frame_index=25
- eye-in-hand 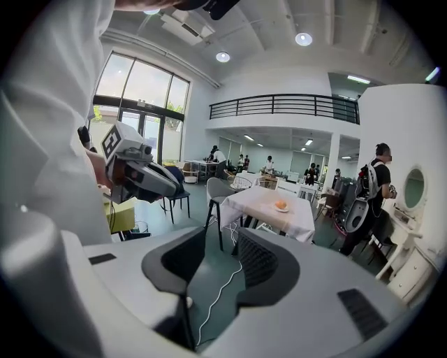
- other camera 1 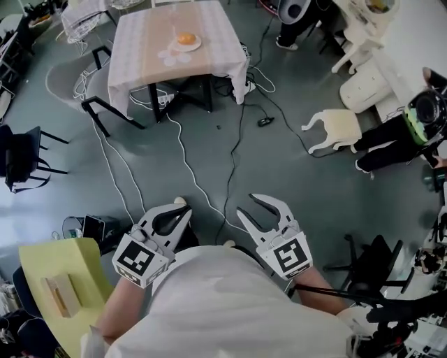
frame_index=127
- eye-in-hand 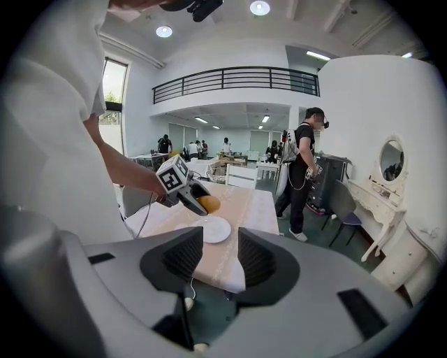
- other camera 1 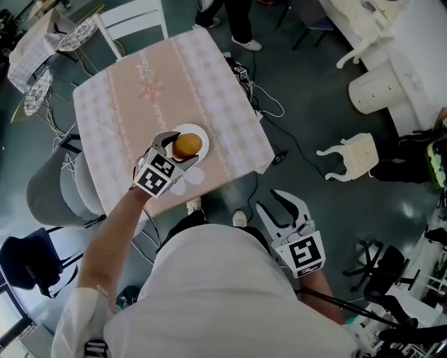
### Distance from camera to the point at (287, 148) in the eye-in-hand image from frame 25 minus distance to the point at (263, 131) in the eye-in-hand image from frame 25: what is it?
119 cm

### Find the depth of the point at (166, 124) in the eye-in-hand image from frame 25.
379 cm

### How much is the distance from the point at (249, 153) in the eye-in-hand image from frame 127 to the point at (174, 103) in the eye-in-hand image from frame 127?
411 cm

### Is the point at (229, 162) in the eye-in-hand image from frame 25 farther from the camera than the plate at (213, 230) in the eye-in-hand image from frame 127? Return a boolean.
true

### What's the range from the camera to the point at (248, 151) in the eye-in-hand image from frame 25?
663 cm

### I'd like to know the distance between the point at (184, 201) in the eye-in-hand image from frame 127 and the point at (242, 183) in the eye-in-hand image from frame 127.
94 cm

